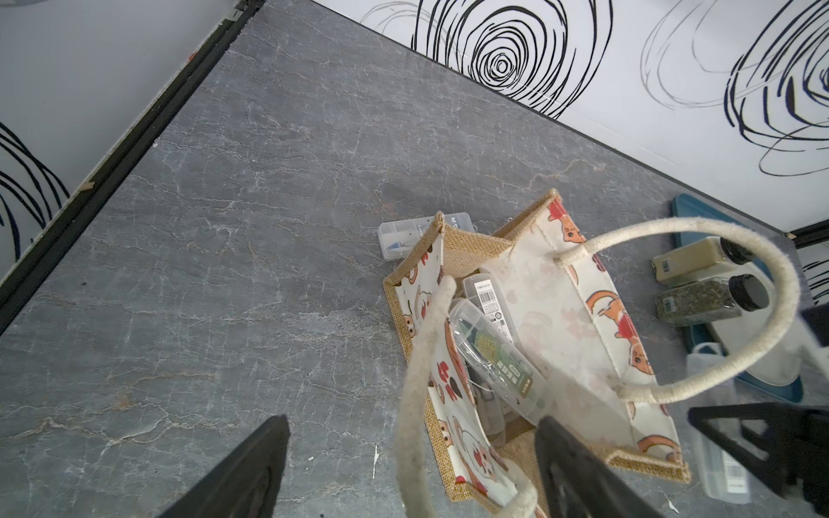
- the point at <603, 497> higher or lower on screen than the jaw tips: Lower.
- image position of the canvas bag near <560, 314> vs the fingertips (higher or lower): Higher.
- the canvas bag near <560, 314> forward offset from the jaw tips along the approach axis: 171 mm.
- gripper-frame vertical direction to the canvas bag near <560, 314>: Down.
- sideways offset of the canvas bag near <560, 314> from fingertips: Right by 146 mm.
